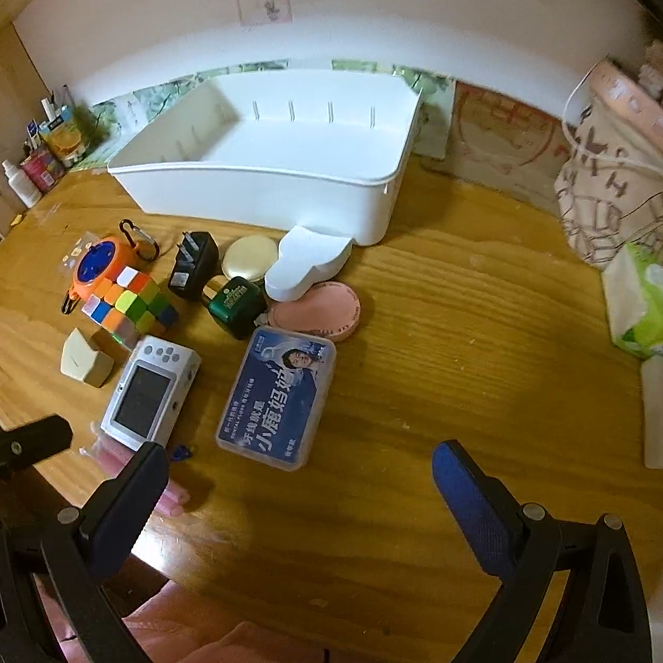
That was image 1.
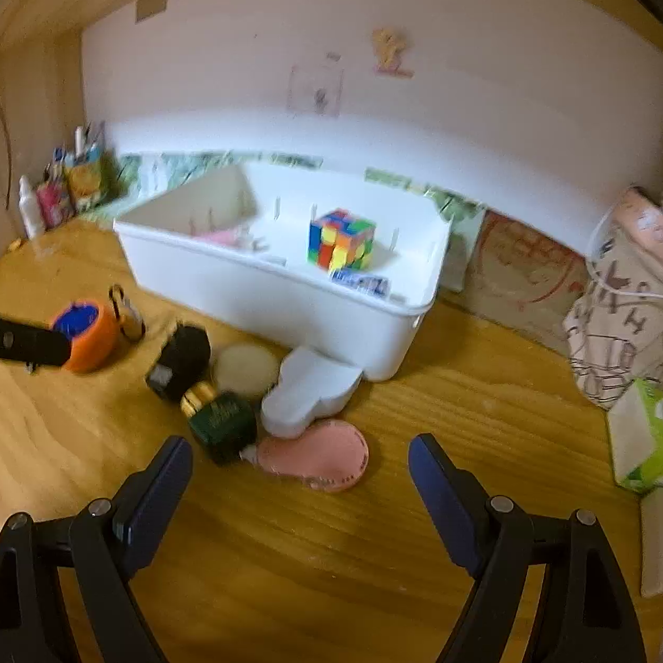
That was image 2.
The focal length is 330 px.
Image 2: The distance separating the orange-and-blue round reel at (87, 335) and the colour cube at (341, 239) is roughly 261 mm.
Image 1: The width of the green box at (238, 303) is 42 mm.
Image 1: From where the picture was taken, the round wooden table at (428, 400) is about 256 mm away.
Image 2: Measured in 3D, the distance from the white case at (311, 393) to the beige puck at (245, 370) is 57 mm.
